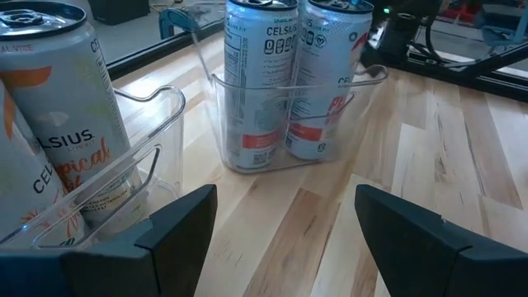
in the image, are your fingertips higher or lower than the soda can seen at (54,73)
lower
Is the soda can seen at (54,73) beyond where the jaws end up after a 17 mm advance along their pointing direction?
yes
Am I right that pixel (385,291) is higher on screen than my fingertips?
no
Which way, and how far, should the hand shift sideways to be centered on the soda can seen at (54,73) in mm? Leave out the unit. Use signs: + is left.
+114
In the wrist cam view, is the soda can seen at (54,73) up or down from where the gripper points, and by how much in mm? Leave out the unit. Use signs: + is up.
+47
